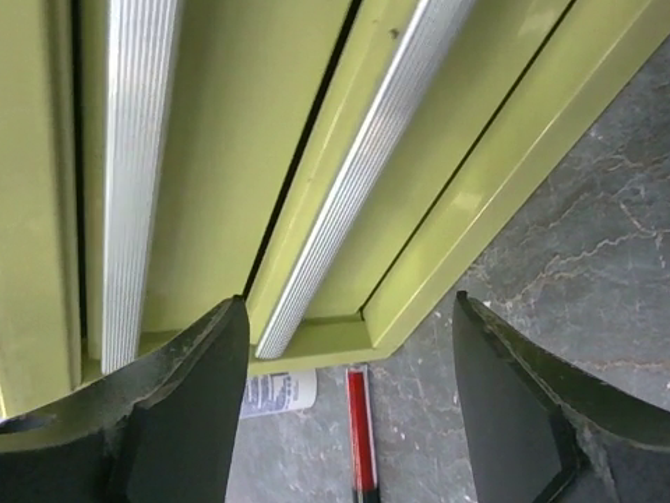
Tell me the distance between the camera and the pencil seen at (x=362, y=465). I need it in cm.
~32.5cm
In this photo, does the spot at pixel (x=286, y=14) lie less than 30cm from the point the shot was taken from?
Yes
Could you check if the spot at pixel (x=458, y=46) is closer to the camera than 8cm?
No
Would the spot at pixel (x=539, y=289) be more than 50cm from the camera in this shot?
No
how far away is the spot at pixel (x=154, y=126) from the camera in this shot
I need it in cm.
~13.9cm
